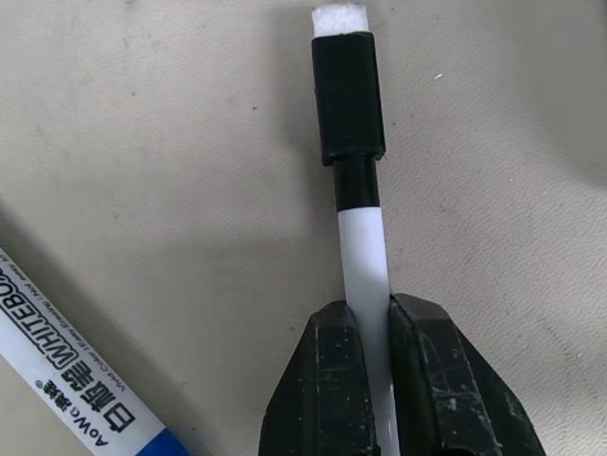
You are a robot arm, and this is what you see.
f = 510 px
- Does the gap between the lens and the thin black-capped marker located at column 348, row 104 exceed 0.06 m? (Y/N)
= Y
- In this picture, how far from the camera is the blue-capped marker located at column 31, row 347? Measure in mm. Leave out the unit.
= 101
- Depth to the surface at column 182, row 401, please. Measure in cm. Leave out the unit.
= 11
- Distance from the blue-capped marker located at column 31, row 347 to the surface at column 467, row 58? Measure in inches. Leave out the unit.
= 4
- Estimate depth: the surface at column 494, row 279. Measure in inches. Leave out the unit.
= 4
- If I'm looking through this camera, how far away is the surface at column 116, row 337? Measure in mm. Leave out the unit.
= 112
